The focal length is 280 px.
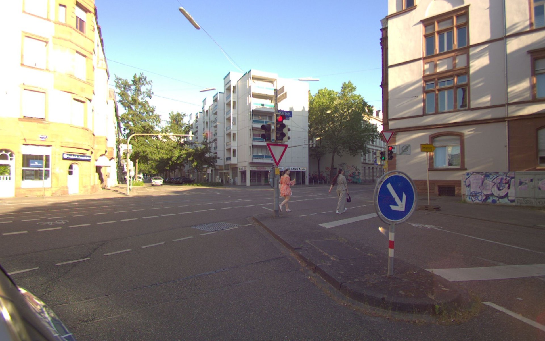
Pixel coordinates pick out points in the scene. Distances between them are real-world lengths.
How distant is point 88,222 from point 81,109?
1746 centimetres

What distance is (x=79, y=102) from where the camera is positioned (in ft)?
72.3

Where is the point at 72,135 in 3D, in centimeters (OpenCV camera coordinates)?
(-1462, -249, 2111)

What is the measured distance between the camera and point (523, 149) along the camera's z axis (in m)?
16.6

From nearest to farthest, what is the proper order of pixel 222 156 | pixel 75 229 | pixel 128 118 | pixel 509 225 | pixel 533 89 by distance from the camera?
pixel 75 229 < pixel 509 225 < pixel 533 89 < pixel 128 118 < pixel 222 156

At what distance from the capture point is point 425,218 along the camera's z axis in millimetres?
10273

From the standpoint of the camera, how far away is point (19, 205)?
14.8 meters

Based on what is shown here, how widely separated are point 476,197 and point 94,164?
29701 mm

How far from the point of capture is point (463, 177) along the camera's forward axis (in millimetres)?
15507

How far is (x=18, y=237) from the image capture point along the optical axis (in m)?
6.52

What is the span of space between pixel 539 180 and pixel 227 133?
43927 millimetres

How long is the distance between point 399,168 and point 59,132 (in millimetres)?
25037

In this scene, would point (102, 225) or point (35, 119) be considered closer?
point (102, 225)

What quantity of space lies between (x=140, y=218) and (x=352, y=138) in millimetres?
51155

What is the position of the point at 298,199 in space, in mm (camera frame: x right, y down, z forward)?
(1862, 1822, 17557)

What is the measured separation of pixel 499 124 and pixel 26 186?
3096cm

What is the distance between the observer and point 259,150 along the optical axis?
47729 millimetres

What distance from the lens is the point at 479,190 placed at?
1455 cm

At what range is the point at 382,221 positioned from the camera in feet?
30.0

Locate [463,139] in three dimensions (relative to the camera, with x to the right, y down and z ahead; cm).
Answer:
(1290, -193, 1865)

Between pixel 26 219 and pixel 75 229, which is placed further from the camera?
pixel 26 219

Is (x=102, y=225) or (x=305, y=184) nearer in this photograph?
(x=102, y=225)

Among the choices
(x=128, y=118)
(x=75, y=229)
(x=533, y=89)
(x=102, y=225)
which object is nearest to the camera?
(x=75, y=229)
